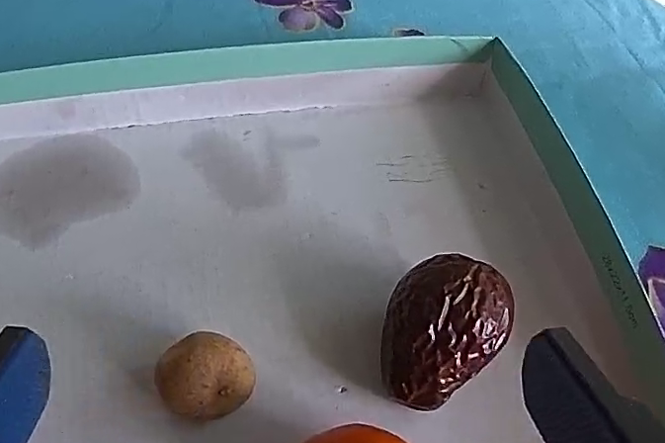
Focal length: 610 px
1. Is the brown fruit seen at (x=452, y=308) less than 60mm in width? True or false?
True.
2. Is it left or right that the brown fruit seen at (x=452, y=308) needs to move in order to be horizontally centred in the image?
Left.
